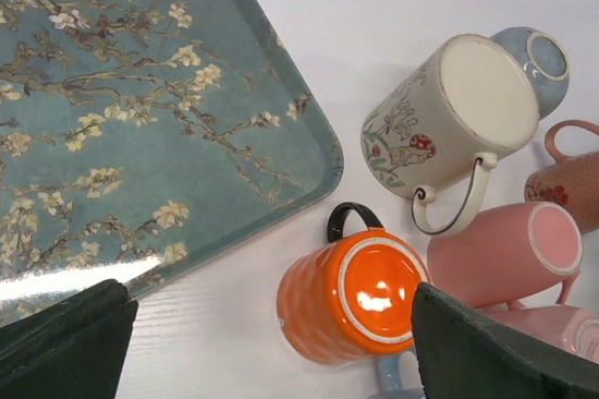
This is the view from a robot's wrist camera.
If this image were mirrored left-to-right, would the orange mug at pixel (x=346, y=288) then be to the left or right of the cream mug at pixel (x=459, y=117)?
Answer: Right.
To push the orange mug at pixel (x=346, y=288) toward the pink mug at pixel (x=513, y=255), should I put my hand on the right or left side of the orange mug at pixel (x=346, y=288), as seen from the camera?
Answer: Left.
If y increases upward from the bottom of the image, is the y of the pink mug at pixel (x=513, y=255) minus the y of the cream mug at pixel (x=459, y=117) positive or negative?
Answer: Negative.
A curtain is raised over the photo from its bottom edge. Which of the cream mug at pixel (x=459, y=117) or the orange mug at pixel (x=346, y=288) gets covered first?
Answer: The orange mug.
